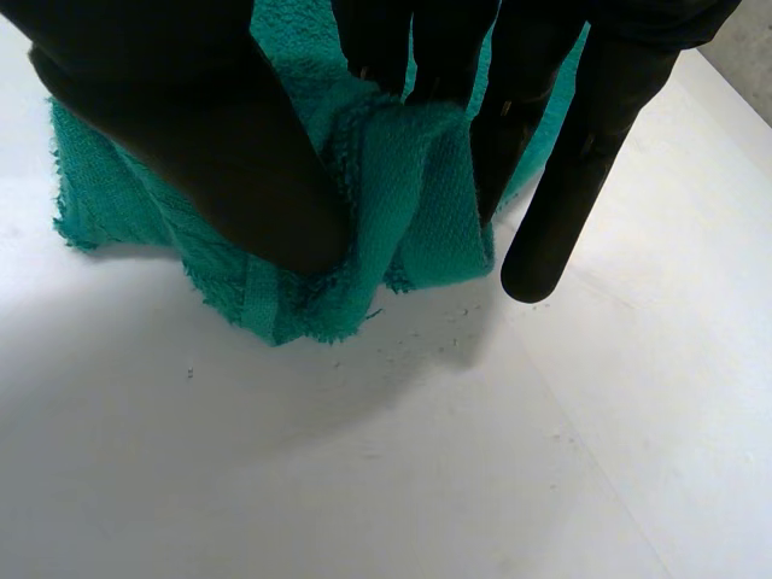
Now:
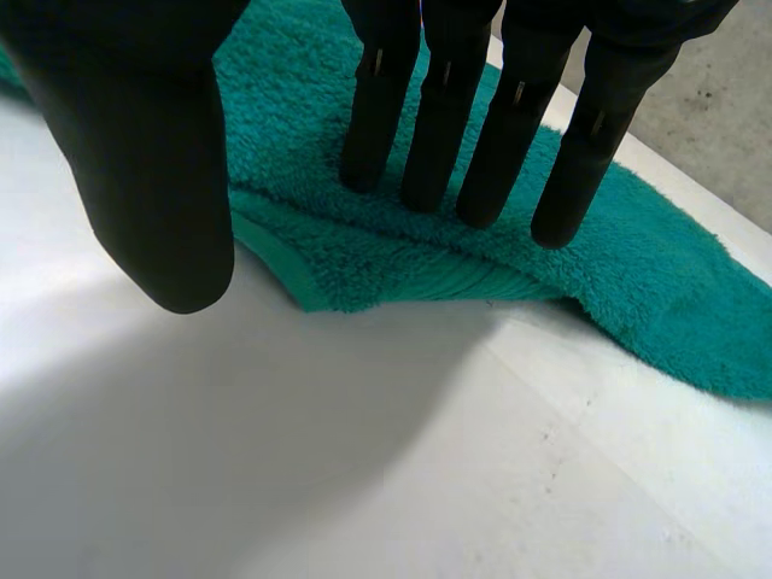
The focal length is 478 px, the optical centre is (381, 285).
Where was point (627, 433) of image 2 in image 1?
[558, 341]
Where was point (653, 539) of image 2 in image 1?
[536, 428]
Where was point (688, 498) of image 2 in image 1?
[597, 415]
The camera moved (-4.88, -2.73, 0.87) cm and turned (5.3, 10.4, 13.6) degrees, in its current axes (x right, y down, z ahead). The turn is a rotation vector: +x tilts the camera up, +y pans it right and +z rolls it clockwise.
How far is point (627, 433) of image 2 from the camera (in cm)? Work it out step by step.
In image 1: (558, 341)
Lens distortion: small
With the camera's turn undone = (558, 341) rotated by (-5.3, -10.4, -13.6) degrees = (479, 350)
Disparity in x = 479 - 627 = -148 px
Pixels from centre = 479 - 381 = 98 px
Depth = (focal length × move right - pixels from centre × move ahead) / disparity = (478 × (-4.88) - 98 × 0.87) / (-148) = (-2332.64 - 85.26) / (-148) = -2417.9 / (-148) = 16.3 cm
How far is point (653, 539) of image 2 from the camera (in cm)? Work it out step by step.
In image 1: (536, 428)
Lens distortion: small
With the camera's turn undone = (536, 428) rotated by (-5.3, -10.4, -13.6) degrees = (482, 439)
Disparity in x = 482 - 653 = -171 px
Pixels from centre = 482 - 381 = 101 px
Depth = (focal length × move right - pixels from centre × move ahead) / disparity = (478 × (-4.88) - 101 × 0.87) / (-171) = (-2332.64 - 87.87) / (-171) = -2420.51 / (-171) = 14.2 cm
